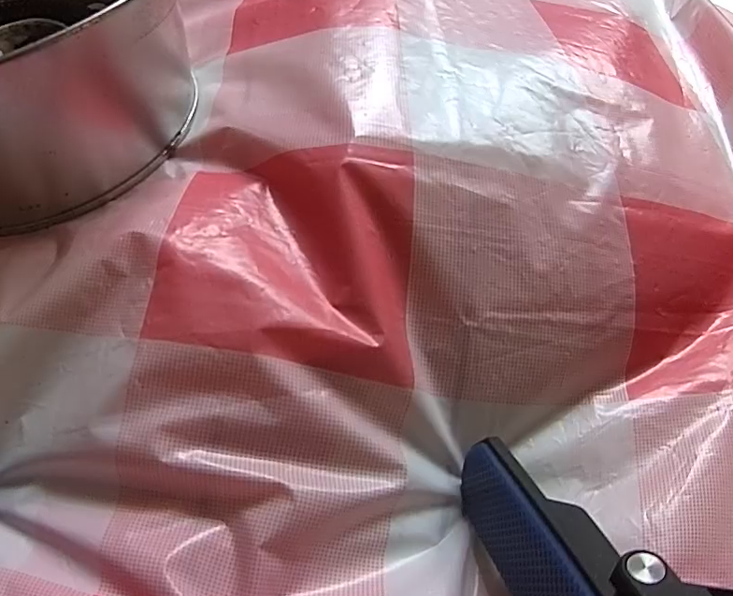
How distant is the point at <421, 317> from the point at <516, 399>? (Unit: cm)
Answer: 2.7 cm or so.
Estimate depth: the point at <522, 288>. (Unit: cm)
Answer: Its depth is about 12.3 cm.
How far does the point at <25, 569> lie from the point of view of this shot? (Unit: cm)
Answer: 8.0 cm, roughly.
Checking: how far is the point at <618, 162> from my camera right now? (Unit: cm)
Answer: About 14.5 cm from the camera.
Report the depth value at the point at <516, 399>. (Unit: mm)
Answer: It's 117 mm away.
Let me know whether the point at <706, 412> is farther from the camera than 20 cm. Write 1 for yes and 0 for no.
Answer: 0
